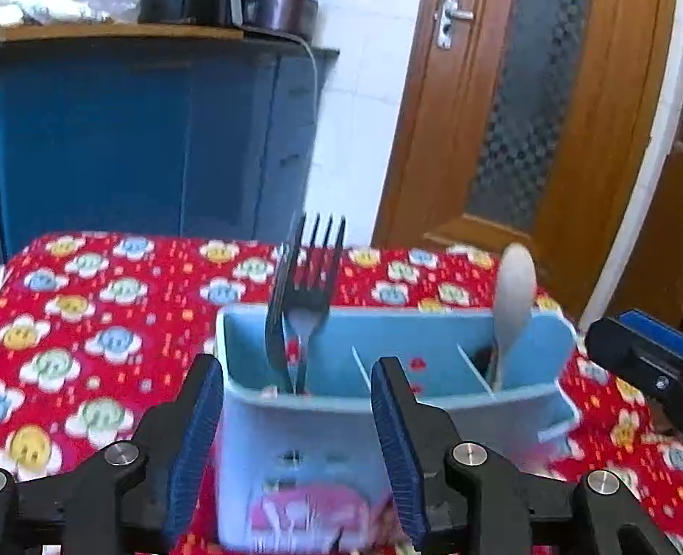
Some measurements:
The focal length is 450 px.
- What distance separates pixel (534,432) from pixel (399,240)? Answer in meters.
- 1.48 metres
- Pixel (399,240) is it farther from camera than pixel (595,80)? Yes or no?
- yes
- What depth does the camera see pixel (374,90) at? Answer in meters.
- 1.48 metres
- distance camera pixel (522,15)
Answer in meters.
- 1.21 metres
